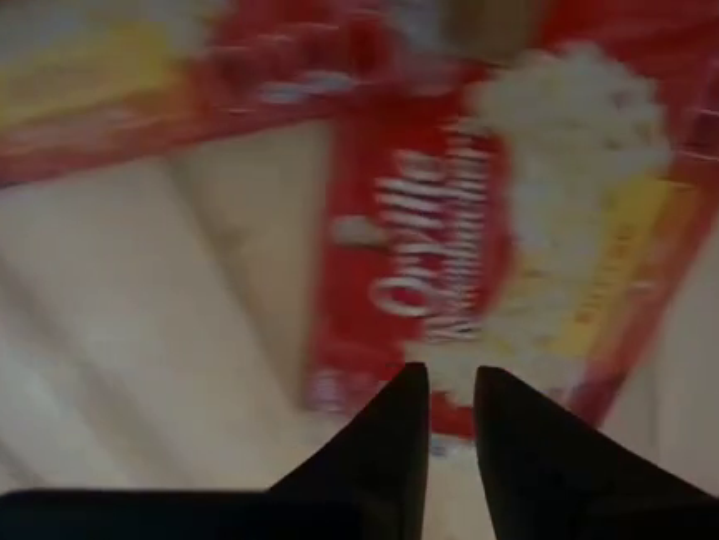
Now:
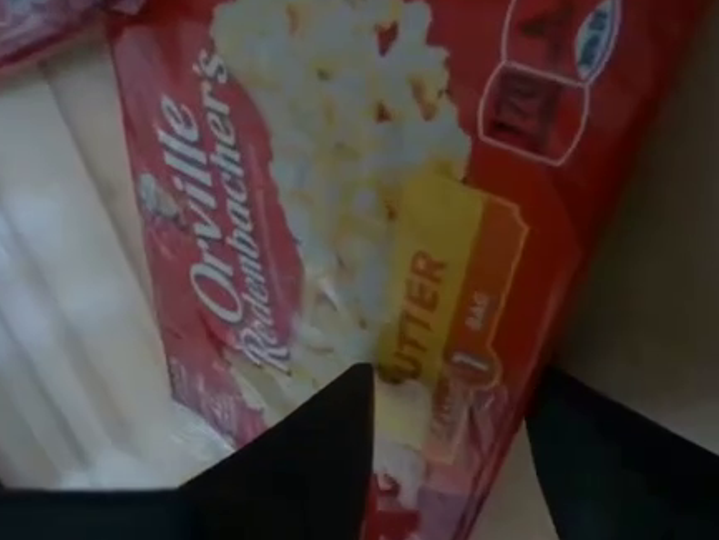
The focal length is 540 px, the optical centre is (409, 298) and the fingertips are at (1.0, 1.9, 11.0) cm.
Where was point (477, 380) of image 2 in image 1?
[644, 295]
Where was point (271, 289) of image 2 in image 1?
[481, 279]
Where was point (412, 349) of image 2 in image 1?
[600, 288]
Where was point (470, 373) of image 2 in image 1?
[639, 291]
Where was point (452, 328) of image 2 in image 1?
[636, 266]
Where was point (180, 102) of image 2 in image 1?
[425, 160]
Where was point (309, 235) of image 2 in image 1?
[536, 231]
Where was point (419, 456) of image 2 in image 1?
[585, 360]
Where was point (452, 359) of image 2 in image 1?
[629, 286]
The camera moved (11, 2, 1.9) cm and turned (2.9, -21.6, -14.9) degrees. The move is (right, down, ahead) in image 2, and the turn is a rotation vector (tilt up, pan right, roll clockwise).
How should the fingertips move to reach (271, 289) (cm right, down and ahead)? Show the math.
In image 1: (481, 279)
Lens distortion: small
With the camera's turn undone = (481, 279) rotated by (-2.9, 21.6, 14.9) degrees = (707, 356)
Parallax in x = 707 - 271 = 436 px
Pixels from centre = 707 - 409 = 298 px
Depth = (focal length × move right - pixels from centre × move ahead) / parallax = (540 × 11 - 298 × 1.9) / 436 = (5940 - 566.2) / 436 = 5373.8 / 436 = 12.3 cm
Right of the camera = (x - centre x) × depth / focal length = (271 - 409) × 12.3 / 540 = -3.1 cm
Down from the camera = (y - centre y) × depth / focal length = (289 - 298) × 12.3 / 540 = -0.2 cm
From the fingertips = (right, down, depth) - fingertips = (-3.1, -0.2, 12.3) - (1.0, 1.9, 11.0) = (-4.1, -2.1, 1.3) cm
Between the fingers? no
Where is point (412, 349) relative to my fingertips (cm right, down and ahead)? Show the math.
In image 1: (600, 288)
Lens distortion: small
With the camera's turn undone = (600, 288) rotated by (-2.9, 21.6, 14.9) degrees = (869, 409)
Parallax in x = 869 - 412 = 457 px
Pixels from centre = 869 - 409 = 460 px
Depth = (focal length × move right - pixels from centre × move ahead) / parallax = (540 × 11 - 460 × 1.9) / 457 = (5940 - 874) / 457 = 5066 / 457 = 11.1 cm
Right of the camera = (x - centre x) × depth / focal length = (412 - 409) × 11.1 / 540 = 0.1 cm
Down from the camera = (y - centre y) × depth / focal length = (349 - 298) × 11.1 / 540 = 1.0 cm
From the fingertips = (right, down, depth) - fingertips = (0.1, 1.0, 11.1) - (1.0, 1.9, 11.0) = (-0.9, -0.9, 0.1) cm
Between the fingers? yes
